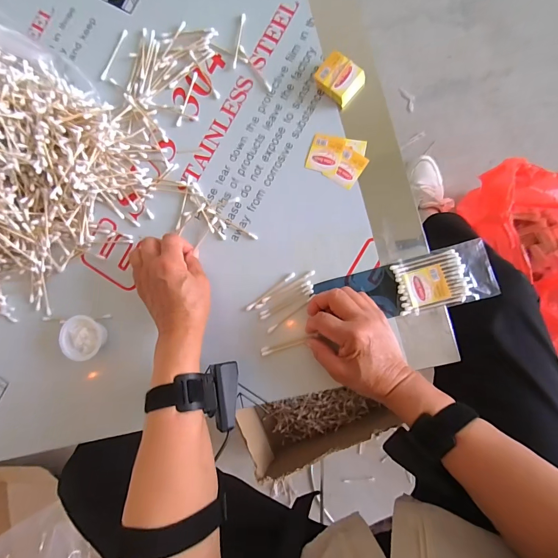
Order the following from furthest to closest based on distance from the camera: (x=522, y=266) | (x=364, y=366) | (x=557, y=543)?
1. (x=522, y=266)
2. (x=364, y=366)
3. (x=557, y=543)

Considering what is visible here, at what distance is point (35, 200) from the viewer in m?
0.423

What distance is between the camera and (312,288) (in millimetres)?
407

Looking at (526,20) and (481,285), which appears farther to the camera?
(526,20)

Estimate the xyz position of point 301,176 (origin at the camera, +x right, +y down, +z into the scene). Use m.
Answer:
(0.028, -0.127, 0.418)

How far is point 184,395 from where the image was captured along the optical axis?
1.048 feet

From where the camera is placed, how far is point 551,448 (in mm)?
332

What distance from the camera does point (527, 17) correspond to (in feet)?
2.708

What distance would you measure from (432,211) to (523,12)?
582 mm

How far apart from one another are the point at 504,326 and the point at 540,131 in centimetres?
70.2

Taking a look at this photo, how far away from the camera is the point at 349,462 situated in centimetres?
81.4

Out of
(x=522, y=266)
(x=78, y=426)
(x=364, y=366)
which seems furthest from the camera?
(x=522, y=266)

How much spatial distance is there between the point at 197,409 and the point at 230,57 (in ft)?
1.401

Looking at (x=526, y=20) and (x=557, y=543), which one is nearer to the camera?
(x=557, y=543)

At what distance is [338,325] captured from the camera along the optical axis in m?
0.346

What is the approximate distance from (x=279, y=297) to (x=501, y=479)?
0.867 feet

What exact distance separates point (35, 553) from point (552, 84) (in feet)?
5.360

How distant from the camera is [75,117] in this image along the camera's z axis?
41.2 cm

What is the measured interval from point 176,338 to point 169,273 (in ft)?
0.226

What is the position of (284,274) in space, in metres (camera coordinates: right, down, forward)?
(0.007, -0.005, 0.417)

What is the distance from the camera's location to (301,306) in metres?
0.407

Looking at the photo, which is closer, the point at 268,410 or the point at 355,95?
the point at 355,95

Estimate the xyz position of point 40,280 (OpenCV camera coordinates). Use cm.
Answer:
(-31.5, 0.3, 44.6)
